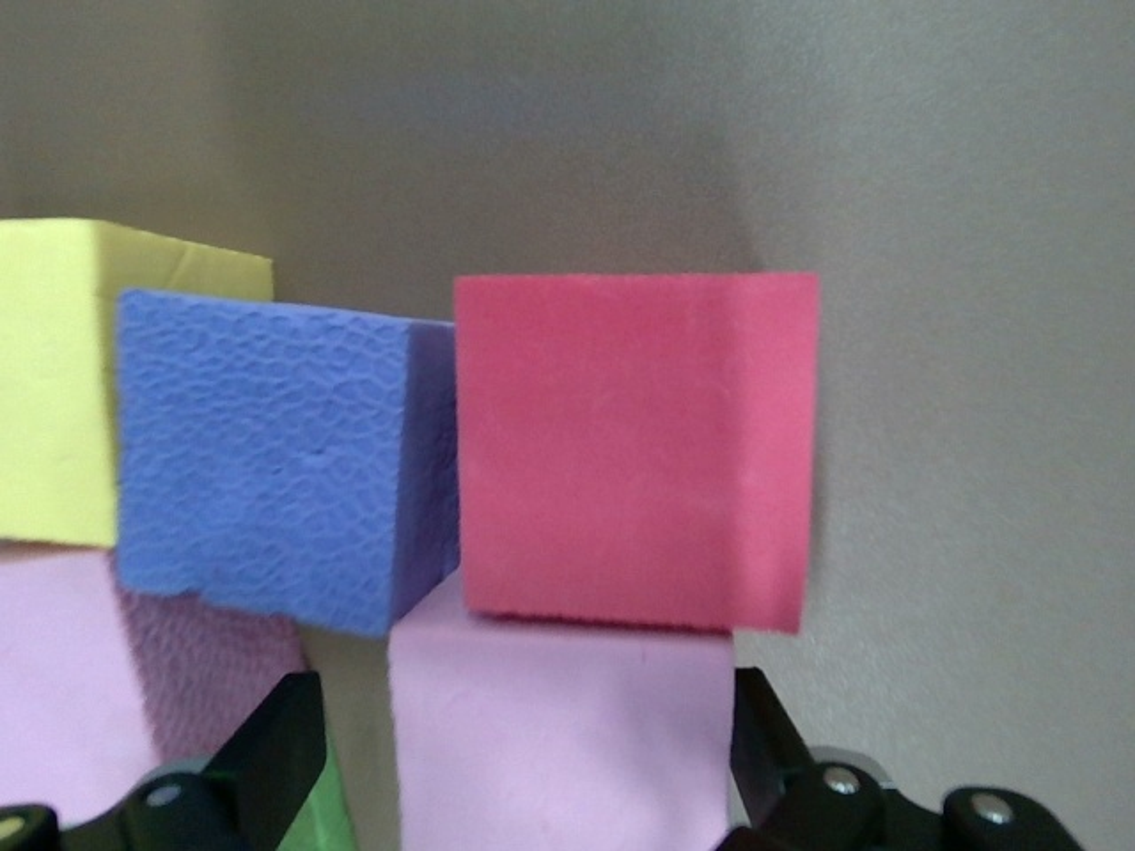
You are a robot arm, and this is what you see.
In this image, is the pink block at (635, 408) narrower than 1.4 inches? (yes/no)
No
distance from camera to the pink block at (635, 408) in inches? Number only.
4.3
